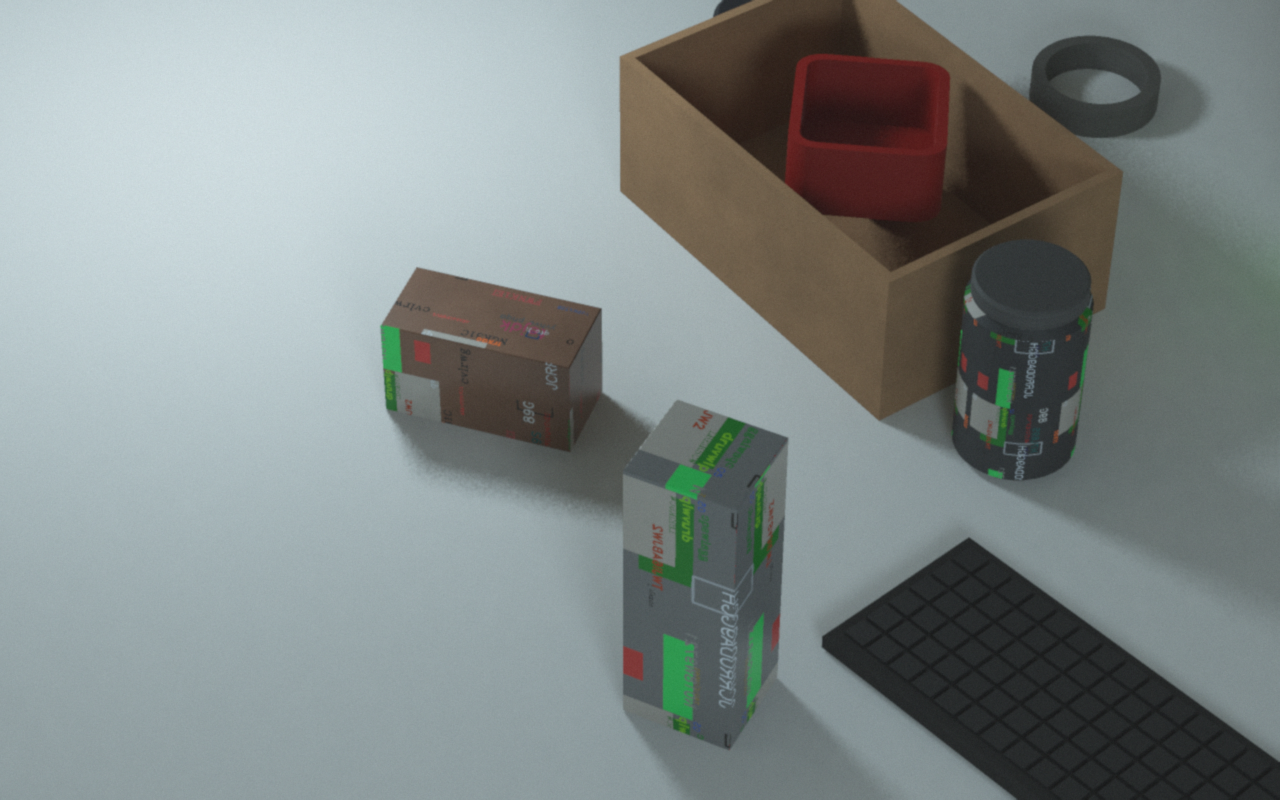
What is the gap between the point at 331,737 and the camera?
189.2 cm

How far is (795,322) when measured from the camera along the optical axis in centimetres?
214.3

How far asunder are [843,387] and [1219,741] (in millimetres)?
389

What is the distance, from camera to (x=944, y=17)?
2444 millimetres

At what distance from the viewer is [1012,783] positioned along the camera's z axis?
185.1 cm

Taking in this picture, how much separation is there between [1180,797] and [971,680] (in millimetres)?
147

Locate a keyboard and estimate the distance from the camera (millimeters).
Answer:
[1040, 692], 1898 millimeters

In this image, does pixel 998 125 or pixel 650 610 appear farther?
pixel 998 125

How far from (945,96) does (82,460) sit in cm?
63.3

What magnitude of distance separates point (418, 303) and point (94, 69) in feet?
1.49

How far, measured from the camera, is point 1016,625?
1939 millimetres

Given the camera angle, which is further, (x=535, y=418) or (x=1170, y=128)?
(x=1170, y=128)

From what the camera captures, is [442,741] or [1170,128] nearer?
[442,741]

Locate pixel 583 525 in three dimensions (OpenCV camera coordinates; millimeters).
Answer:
(-36, 81, 2027)

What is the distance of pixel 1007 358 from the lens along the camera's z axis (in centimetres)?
198.4

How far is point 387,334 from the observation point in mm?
2061

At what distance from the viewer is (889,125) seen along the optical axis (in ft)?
7.31

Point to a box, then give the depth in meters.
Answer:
[492, 358], 2.044 meters

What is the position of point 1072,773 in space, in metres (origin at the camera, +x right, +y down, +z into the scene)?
(0.254, 0.219, 1.854)
